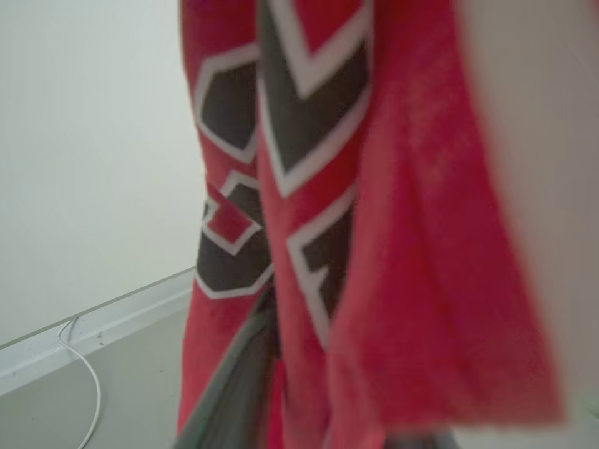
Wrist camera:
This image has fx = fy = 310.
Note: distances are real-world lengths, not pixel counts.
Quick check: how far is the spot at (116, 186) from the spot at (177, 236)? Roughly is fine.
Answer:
They're about 6 inches apart.
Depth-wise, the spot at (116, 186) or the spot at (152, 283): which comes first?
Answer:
Closer: the spot at (116, 186)
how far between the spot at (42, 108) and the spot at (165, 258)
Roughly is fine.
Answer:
Roughly 13 inches.
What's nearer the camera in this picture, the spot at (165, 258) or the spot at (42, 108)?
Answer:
Going with the spot at (42, 108).
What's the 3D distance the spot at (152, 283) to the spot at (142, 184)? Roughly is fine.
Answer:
9 inches
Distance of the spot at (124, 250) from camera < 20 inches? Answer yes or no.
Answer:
no
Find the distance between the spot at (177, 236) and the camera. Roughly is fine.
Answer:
28 inches from the camera.
